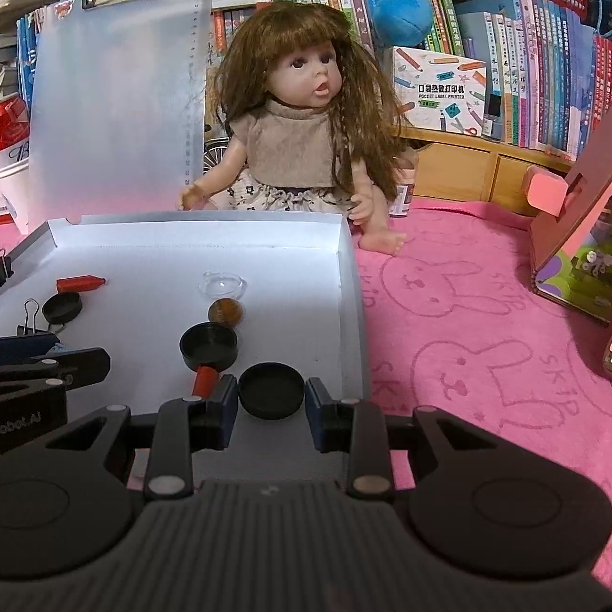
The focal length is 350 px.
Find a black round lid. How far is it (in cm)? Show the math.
Position in the image: (270, 390)
Edges: (271, 362), (271, 419)
Span in pixels = 419 - 362 = 57 px
Physical span ≈ 2.8 cm
Distance = focal length · physical span / span in pixels = 350 · 2.8 / 57 = 17.2 cm
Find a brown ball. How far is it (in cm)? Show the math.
Position in the image: (226, 311)
Edges: (210, 306), (243, 316)
Span in pixels = √((243 - 210)² + (316 - 306)²) = 34 px
Physical span ≈ 2.2 cm
Distance = focal length · physical span / span in pixels = 350 · 2.2 / 34 = 22.6 cm
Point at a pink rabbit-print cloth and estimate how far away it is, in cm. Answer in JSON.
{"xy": [458, 332], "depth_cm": 21.7}
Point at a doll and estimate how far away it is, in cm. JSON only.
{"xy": [310, 109], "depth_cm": 27.6}
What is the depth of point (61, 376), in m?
0.137
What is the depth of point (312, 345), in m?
0.210
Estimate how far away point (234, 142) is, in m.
0.323
